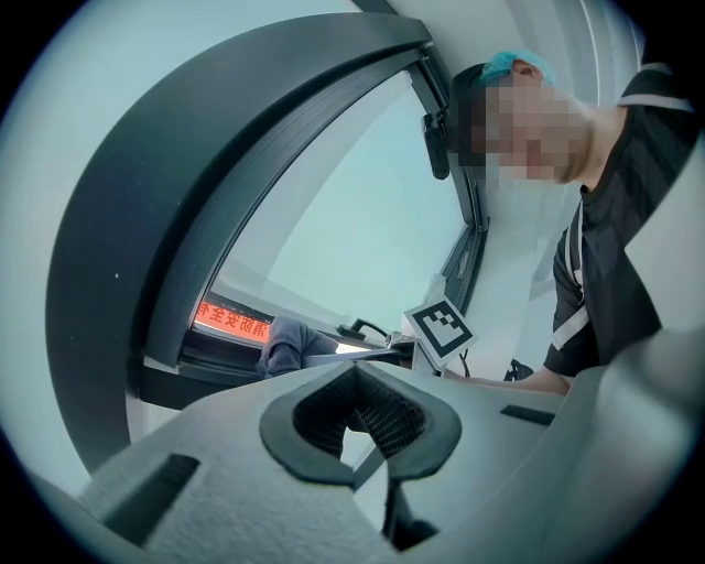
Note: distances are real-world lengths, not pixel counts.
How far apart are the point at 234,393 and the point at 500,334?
866mm

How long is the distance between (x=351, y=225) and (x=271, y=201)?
0.19 metres

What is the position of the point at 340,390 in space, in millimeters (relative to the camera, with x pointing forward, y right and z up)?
(84, -7, -63)

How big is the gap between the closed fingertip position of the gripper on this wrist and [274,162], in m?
0.17

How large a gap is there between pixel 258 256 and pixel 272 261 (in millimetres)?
31

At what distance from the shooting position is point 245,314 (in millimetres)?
272

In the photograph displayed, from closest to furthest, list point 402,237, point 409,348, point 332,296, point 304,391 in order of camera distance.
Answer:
point 304,391 < point 409,348 < point 332,296 < point 402,237

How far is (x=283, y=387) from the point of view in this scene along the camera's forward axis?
0.232 feet

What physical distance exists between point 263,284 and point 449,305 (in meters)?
0.33

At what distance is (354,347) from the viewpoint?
510 mm

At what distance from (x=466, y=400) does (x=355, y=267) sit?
1.321ft

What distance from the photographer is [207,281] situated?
107mm

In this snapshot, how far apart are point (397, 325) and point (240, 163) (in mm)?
715

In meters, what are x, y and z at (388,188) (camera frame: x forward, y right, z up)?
(0.419, 0.099, 0.252)

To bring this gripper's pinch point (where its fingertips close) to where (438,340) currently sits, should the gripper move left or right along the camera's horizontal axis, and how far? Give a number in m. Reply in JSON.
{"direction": "right", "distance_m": 0.077}

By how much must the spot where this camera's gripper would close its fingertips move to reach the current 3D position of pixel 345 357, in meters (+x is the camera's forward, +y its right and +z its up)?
(0.042, -0.015, -0.022)

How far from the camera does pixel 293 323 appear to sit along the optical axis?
0.598 feet

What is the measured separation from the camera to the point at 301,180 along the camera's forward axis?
0.29 meters

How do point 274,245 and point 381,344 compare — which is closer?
point 274,245

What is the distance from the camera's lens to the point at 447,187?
591 millimetres

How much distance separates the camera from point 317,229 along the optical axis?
350mm

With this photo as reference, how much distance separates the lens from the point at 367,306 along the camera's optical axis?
532 mm

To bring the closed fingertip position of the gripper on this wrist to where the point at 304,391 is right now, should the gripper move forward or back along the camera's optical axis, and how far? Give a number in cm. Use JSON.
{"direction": "back", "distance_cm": 4.2}

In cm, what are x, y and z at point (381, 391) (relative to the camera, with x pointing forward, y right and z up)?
(7.7, 1.5, -5.9)

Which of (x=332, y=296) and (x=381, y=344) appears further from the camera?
(x=381, y=344)

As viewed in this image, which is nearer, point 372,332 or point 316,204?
point 316,204

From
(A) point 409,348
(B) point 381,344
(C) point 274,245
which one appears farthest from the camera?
(B) point 381,344
